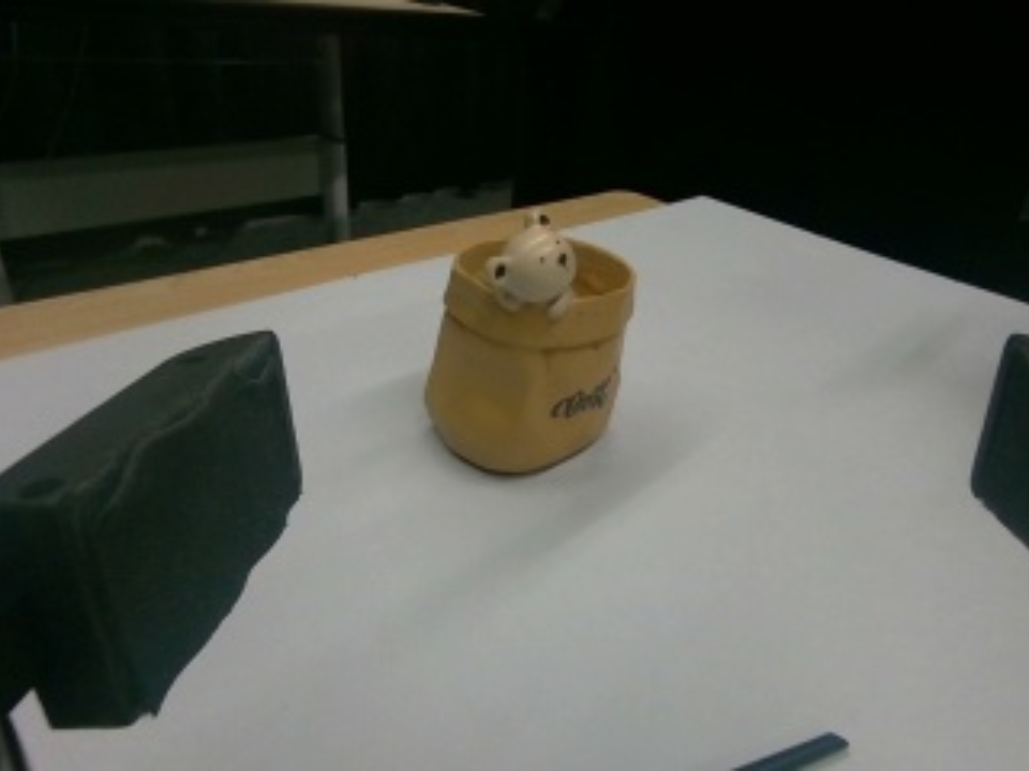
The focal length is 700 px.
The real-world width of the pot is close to 0.072m.
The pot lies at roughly 0.265m from the camera.
